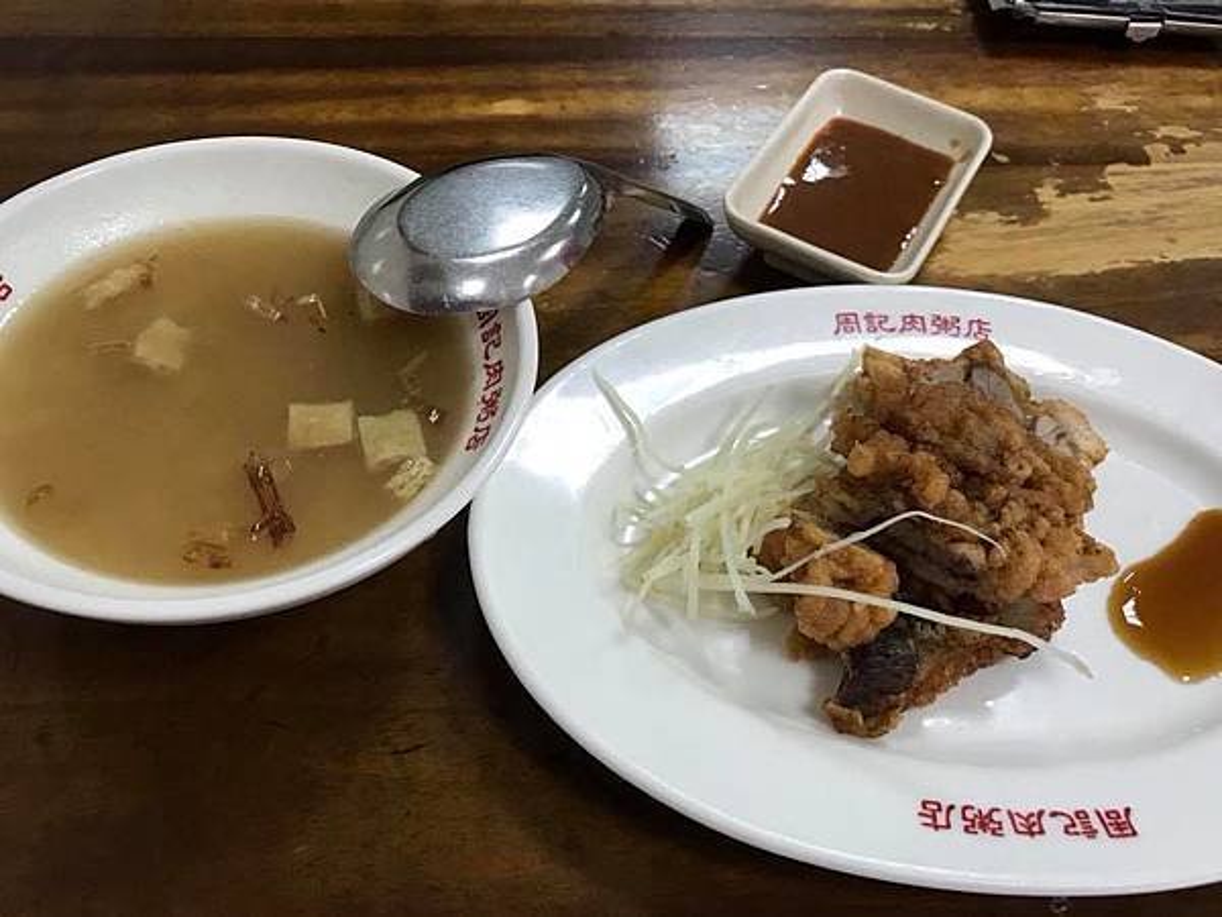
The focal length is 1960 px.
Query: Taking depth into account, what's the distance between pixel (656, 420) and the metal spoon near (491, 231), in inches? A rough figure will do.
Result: Roughly 3 inches.
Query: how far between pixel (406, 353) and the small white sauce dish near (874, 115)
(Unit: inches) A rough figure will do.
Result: Close to 8 inches.
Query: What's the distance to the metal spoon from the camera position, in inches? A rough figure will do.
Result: That's 20 inches.
